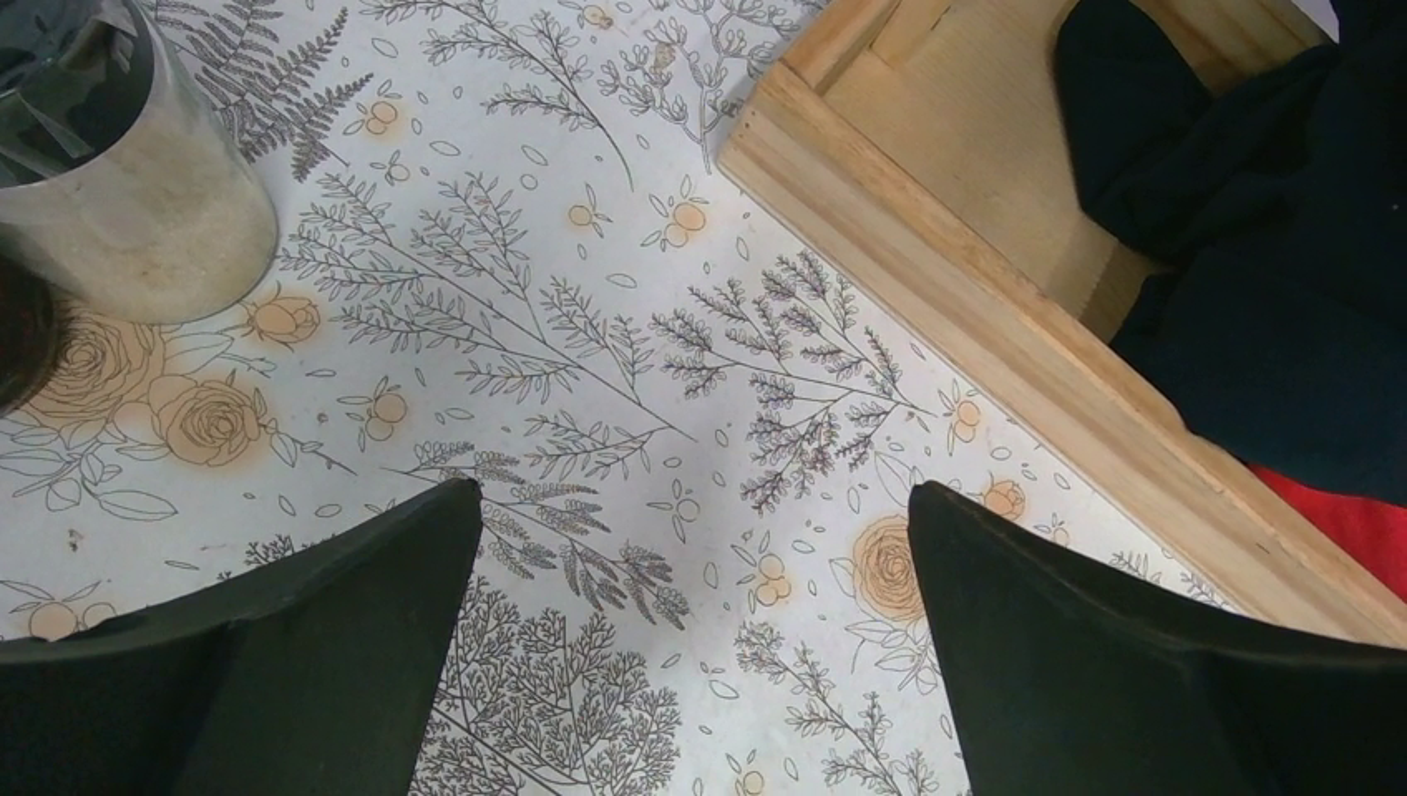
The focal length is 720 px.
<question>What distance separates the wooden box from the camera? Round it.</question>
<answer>0.31 meters</answer>
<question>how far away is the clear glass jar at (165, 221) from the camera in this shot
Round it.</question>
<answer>0.18 meters</answer>
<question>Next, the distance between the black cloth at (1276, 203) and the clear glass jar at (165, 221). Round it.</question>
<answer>0.35 meters</answer>
